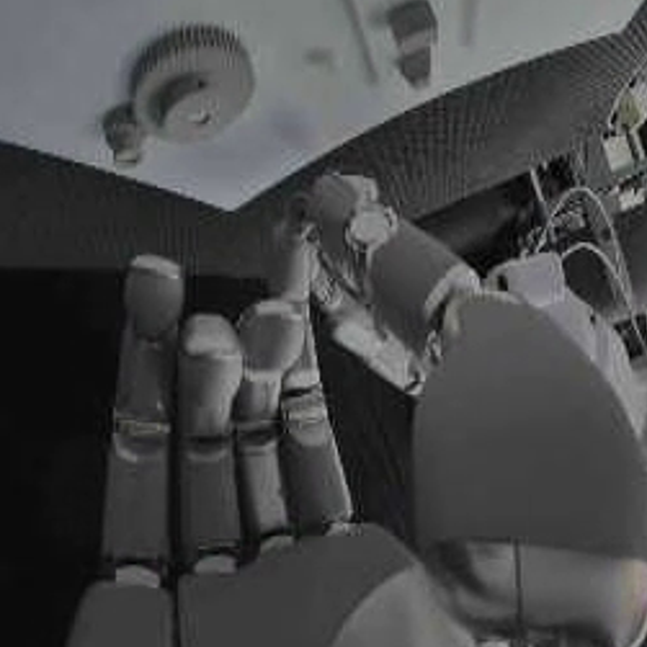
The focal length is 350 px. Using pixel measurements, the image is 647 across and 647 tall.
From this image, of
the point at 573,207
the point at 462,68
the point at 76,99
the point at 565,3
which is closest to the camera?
the point at 76,99

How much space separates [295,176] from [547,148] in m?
0.432

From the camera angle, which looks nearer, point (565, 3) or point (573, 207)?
point (565, 3)

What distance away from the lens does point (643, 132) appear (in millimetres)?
998

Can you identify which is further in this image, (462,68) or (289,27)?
(462,68)

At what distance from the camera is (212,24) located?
0.129 meters

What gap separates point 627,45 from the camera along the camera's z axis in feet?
0.684

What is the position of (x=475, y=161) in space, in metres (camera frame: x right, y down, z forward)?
(0.210, -0.184, 0.434)

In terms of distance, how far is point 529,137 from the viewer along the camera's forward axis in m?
0.401

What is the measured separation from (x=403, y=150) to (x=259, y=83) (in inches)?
8.16

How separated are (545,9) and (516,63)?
0.214 ft

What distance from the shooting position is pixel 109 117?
14.8 centimetres

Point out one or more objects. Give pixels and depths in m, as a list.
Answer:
- small grey toothed gear (199, 81): 0.139 m

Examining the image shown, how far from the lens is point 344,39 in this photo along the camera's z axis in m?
0.165

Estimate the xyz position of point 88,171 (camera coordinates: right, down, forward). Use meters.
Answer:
(-0.147, -0.075, 0.181)

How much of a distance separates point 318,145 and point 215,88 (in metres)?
0.139

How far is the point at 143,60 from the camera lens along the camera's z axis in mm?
129

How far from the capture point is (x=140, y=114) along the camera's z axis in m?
0.144
